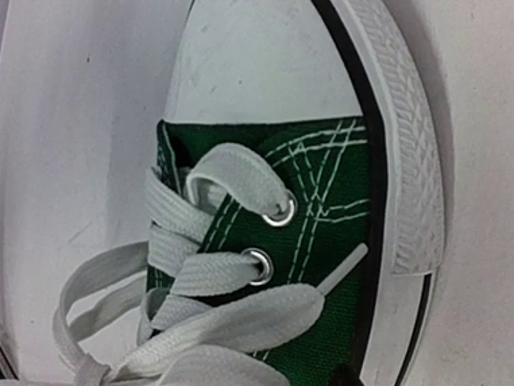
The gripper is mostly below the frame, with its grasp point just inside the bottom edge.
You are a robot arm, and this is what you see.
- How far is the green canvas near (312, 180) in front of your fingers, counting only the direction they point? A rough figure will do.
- 3 centimetres
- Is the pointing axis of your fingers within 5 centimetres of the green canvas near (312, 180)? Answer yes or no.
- Yes
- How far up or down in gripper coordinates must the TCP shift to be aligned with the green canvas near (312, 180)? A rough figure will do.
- 3 centimetres up
